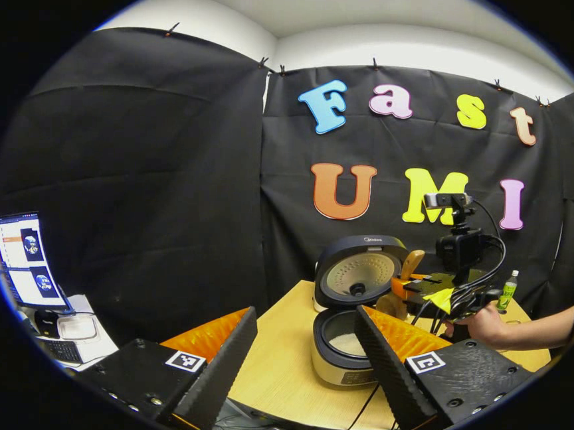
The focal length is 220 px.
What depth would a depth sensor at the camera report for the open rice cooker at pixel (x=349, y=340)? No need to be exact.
45 cm
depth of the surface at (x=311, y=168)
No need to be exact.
100 cm
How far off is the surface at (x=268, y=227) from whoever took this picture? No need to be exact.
110 cm
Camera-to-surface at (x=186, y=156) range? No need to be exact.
76 cm
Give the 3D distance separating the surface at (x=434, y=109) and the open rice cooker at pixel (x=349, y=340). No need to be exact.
116 cm
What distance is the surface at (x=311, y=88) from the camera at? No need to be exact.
94 cm
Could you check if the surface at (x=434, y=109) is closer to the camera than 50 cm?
no
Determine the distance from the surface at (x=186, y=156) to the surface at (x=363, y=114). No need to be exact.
83 cm
